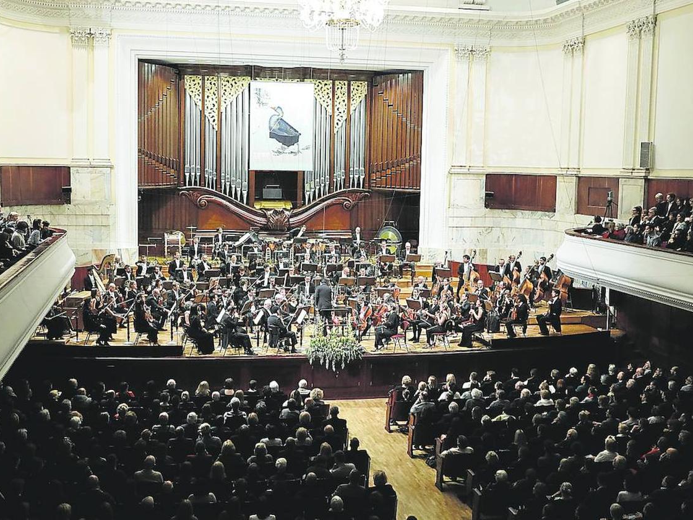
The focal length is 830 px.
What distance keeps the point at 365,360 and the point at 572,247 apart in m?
4.90

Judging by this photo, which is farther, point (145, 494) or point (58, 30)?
point (58, 30)

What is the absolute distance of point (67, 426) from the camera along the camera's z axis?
10.6m

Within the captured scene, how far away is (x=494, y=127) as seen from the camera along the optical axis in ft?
78.6

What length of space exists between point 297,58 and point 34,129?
7.25 meters

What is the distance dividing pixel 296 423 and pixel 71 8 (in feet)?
48.1

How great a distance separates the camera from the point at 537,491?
8.78m

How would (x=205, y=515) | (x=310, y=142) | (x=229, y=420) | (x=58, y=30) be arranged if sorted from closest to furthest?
(x=205, y=515), (x=229, y=420), (x=58, y=30), (x=310, y=142)

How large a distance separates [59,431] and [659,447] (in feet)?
24.1

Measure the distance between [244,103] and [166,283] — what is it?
10059mm

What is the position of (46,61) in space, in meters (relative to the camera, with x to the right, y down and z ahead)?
(-7.68, -5.07, 21.15)

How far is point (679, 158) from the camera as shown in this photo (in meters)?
18.5

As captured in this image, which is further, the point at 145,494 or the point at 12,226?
the point at 12,226

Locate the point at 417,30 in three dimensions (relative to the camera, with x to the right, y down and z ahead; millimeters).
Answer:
(1991, -6443, 23349)

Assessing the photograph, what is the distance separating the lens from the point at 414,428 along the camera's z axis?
12.4 m

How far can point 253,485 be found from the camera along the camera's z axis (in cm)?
896

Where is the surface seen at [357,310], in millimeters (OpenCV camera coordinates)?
(213, 993, 16347)

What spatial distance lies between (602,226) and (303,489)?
406 inches

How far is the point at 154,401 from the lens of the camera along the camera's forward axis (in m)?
11.6

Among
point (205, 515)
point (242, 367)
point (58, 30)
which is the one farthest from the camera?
point (58, 30)

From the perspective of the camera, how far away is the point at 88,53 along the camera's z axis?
21.6 meters

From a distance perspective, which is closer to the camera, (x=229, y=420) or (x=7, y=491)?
(x=7, y=491)

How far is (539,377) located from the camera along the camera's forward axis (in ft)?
48.7
